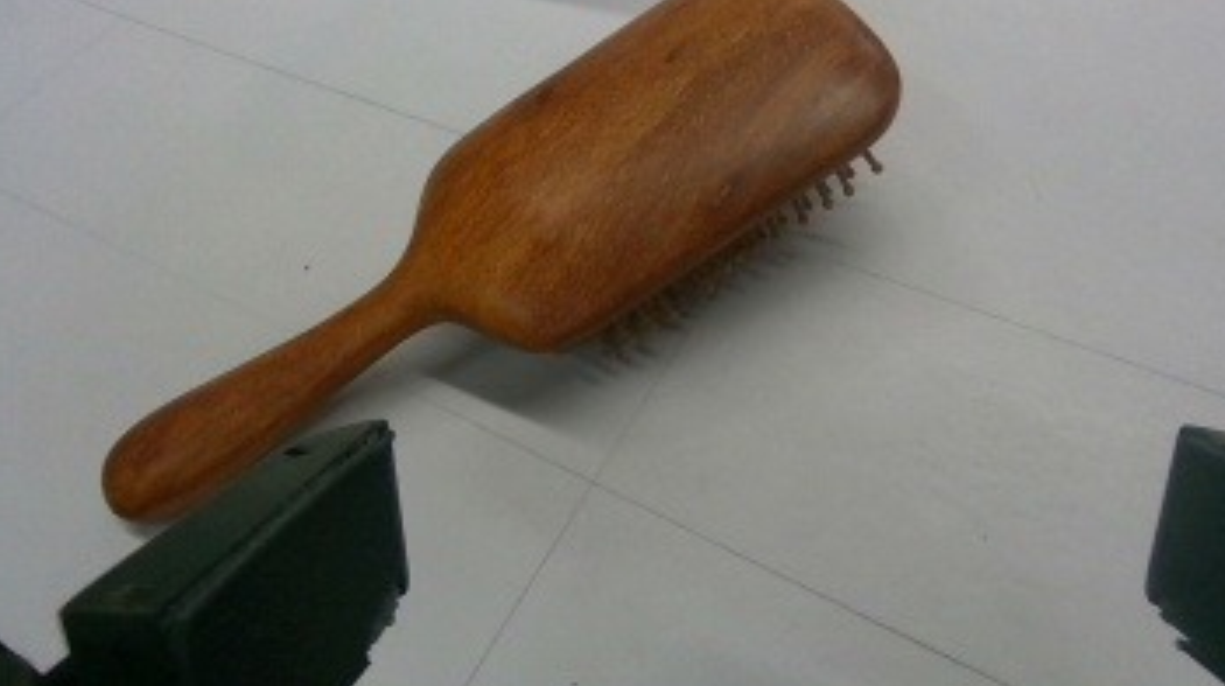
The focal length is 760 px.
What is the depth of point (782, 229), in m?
0.237
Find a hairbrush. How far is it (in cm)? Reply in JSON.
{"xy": [684, 138], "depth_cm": 19.0}
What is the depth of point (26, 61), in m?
0.319
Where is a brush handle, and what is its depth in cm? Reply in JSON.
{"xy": [201, 439], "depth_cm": 19.9}
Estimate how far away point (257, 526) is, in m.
0.067
